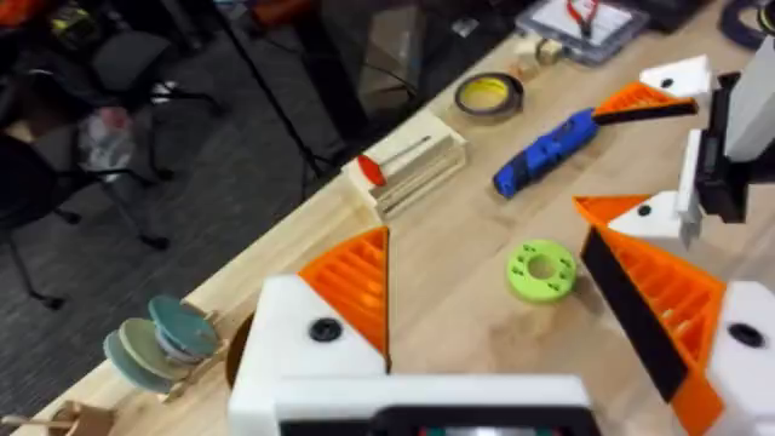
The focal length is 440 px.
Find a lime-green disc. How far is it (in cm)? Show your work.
Pixel: (541, 264)
Edge pixels: (541, 240), (541, 302)
Span in the image = 302 - 240 = 62 px
Actual span ≈ 8.7 cm
Distance = focal length × actual span / span in the image = 440 × 8.7 / 62 = 61.7 cm
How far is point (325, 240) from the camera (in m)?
0.740
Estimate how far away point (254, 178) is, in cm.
218.7
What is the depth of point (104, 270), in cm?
214.7
